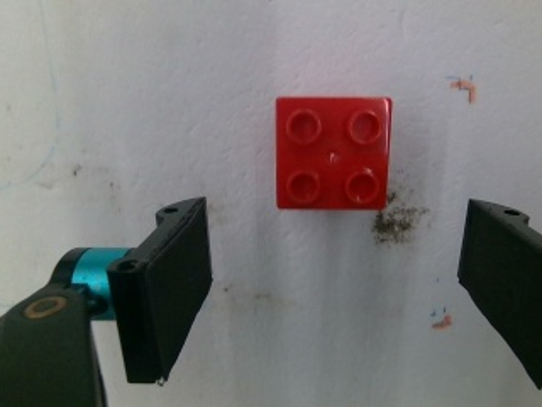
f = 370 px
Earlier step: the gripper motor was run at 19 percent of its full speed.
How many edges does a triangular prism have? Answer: A triangular prism has nine edges.
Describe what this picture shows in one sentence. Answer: A red toy brick with four round studs sits on a marked white surface, with the black jaws of a gripper on either side of the view.
closer to camera: the red brick located at x=332, y=153 or point x=320, y=58? Answer in JSON. Answer: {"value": "red brick located at x=332, y=153"}
Say the depth of point x=282, y=89. Give it in mm. Answer in JSON. Answer: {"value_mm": 134}
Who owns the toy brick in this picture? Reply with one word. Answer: Unknown
What's farther from the viewpoint: point x=275, y=60 or point x=36, y=195? Answer in JSON. Answer: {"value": "point x=36, y=195"}
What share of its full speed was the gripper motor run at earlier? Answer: 19 percent
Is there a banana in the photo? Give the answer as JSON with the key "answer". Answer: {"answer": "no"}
